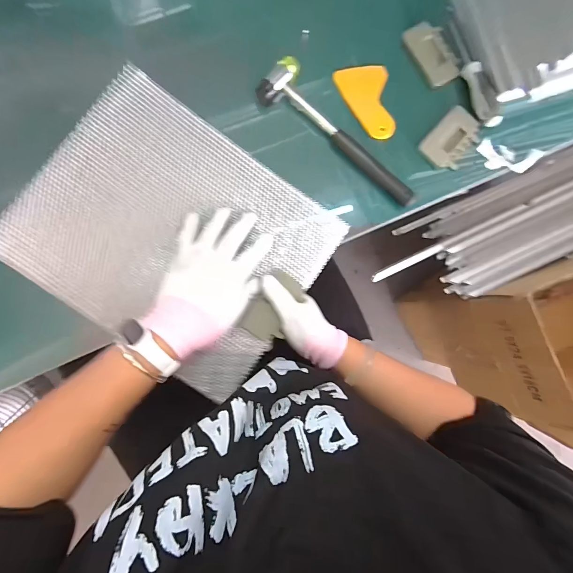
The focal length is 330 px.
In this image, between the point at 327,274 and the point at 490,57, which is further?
the point at 327,274

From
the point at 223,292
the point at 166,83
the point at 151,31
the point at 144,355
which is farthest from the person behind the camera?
the point at 166,83

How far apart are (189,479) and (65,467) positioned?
13.4cm

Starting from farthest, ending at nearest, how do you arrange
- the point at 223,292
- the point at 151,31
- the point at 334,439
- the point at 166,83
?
the point at 166,83, the point at 151,31, the point at 223,292, the point at 334,439

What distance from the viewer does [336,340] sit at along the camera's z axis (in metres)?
0.407

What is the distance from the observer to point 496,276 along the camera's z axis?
0.610 m

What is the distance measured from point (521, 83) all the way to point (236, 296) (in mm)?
436

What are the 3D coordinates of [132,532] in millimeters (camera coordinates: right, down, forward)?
(-99, 158, 210)

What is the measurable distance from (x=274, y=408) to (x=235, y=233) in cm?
20.5

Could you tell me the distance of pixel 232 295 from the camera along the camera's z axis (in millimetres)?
374

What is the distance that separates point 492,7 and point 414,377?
46.2cm

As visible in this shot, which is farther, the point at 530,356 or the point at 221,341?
the point at 530,356

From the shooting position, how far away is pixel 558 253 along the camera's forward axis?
0.626 m

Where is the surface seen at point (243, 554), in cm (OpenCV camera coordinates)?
(-2.7, 16.9, 20.6)

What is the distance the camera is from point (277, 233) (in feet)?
1.353

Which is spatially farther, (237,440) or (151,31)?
(151,31)

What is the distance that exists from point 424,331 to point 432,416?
1.860 ft

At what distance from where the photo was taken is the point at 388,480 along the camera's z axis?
0.228m

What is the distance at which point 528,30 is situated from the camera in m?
0.377

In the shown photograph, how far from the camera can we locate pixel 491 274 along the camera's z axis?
2.000 ft

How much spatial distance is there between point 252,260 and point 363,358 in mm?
179

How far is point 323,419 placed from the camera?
267 millimetres

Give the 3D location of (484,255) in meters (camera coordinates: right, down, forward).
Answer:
(0.372, -0.059, 0.617)
